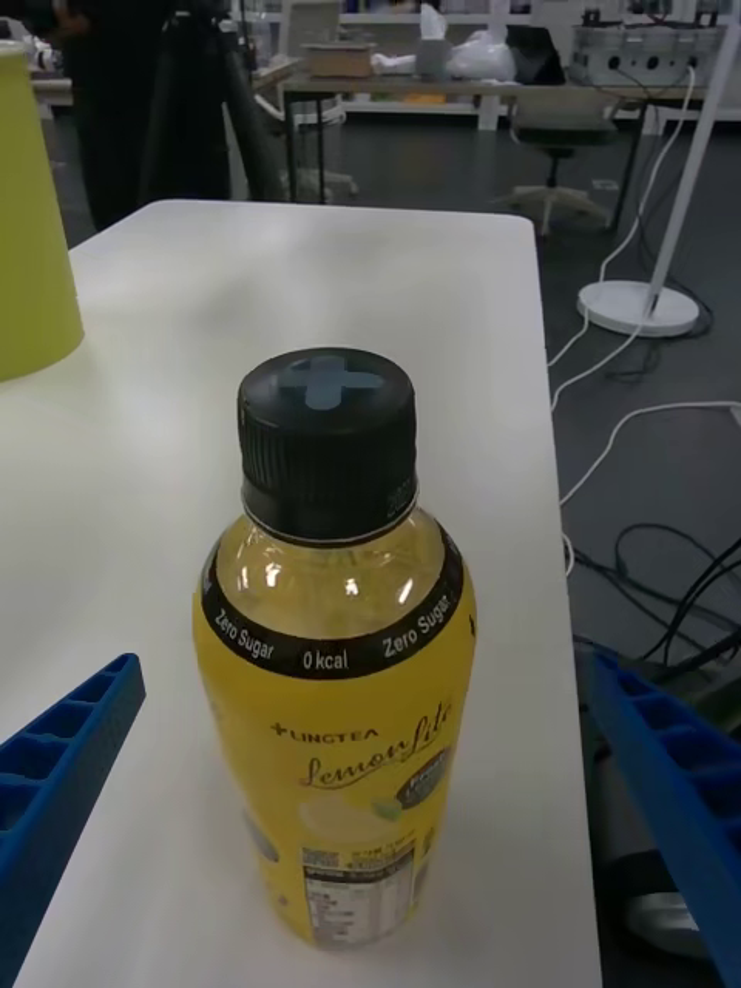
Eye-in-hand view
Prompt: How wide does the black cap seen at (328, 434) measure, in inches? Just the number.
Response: 1.2

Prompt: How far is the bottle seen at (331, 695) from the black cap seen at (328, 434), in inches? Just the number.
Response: 1.9

